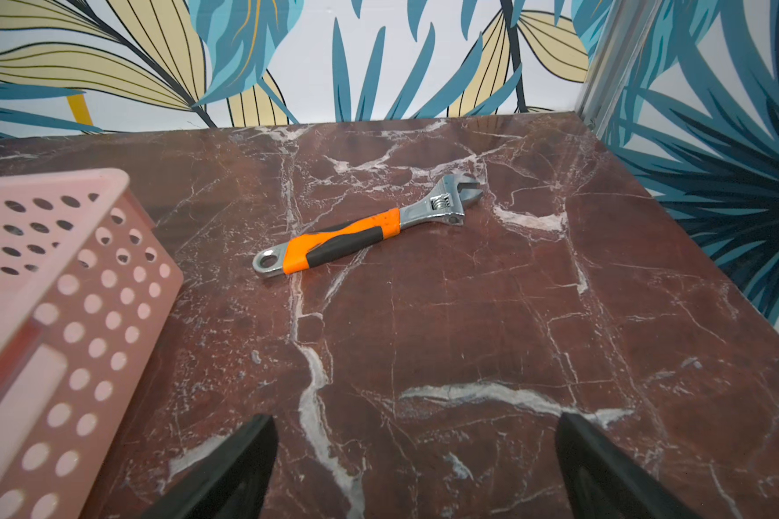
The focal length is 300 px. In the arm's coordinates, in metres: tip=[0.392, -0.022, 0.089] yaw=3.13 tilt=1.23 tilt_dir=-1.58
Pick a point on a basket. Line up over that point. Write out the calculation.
Basket: at (89, 273)
Where the gripper would land: (415, 478)
Offset right in the image ≈ -0.163 m
Offset up in the image ≈ 0.065 m
Image right, in the arm's axes = (cos(yaw), sin(yaw)) = (cos(3.13), sin(3.13)) = (-1.000, 0.012)
Image up, in the arm's axes = (-sin(yaw), cos(yaw)) = (-0.012, -1.000)
Move = offset right · image right + offset up · image up = -0.163 · (-1.000, 0.012) + 0.065 · (-0.012, -1.000) = (0.162, -0.067) m
Goal = tip + move = (0.392, -0.022) + (0.162, -0.067) = (0.554, -0.089) m
Distance to move = √(0.162² + (-0.067)²) = 0.175 m
Already lined up (within 0.02 m)? 0.175 ≥ 0.02, so no
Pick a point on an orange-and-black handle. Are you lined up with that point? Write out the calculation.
Orange-and-black handle: at (317, 247)
Where the gripper would land: (415, 478)
Offset right in the image ≈ -0.077 m
Offset up in the image ≈ 0.133 m
Image right, in the arm's axes = (cos(yaw), sin(yaw)) = (cos(3.13), sin(3.13)) = (-1.000, 0.012)
Image up, in the arm's axes = (-sin(yaw), cos(yaw)) = (-0.012, -1.000)
Move = offset right · image right + offset up · image up = -0.077 · (-1.000, 0.012) + 0.133 · (-0.012, -1.000) = (0.075, -0.134) m
Goal = tip + move = (0.392, -0.022) + (0.075, -0.134) = (0.467, -0.156) m
Distance to move = √(0.075² + (-0.134)²) = 0.154 m
Lined up (within 0.02 m)? 0.154 ≥ 0.02, so no
